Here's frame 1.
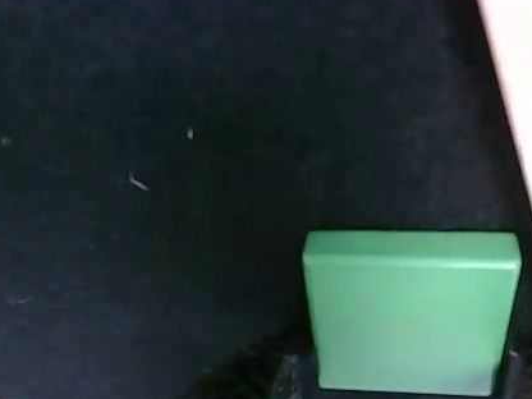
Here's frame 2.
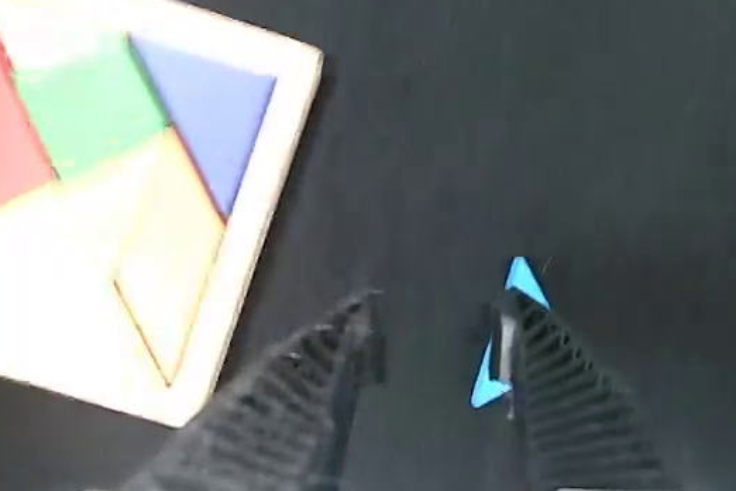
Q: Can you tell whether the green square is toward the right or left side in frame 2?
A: Left.
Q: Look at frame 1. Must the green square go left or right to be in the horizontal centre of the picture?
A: Left.
